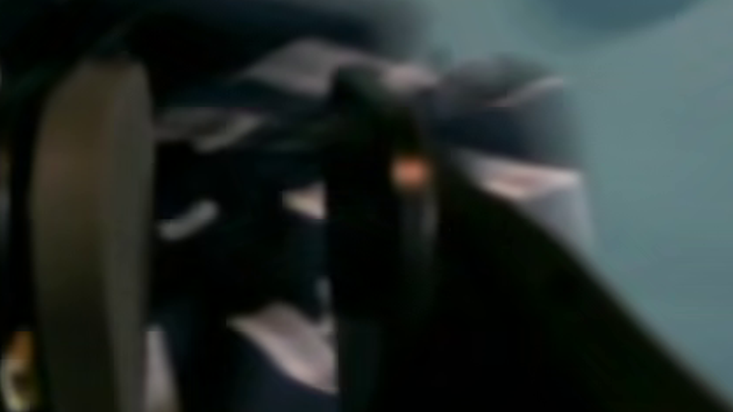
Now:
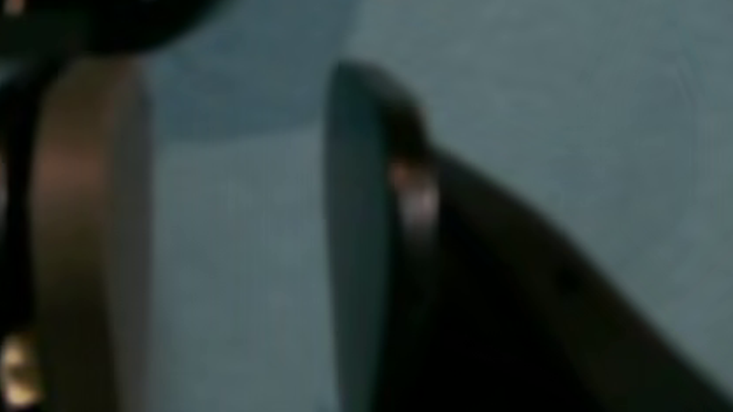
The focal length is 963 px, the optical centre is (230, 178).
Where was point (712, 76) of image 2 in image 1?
out of view
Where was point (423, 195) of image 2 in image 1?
on the gripper
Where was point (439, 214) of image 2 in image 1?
on the gripper
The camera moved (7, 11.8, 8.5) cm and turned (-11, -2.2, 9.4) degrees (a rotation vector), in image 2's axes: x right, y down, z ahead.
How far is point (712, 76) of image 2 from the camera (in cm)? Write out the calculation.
In image 1: out of view, so can't triangulate
Depth ≈ 16.0 cm
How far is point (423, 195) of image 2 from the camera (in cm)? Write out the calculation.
In image 1: it moves with the camera, so can't triangulate
Depth ≈ 8.7 cm
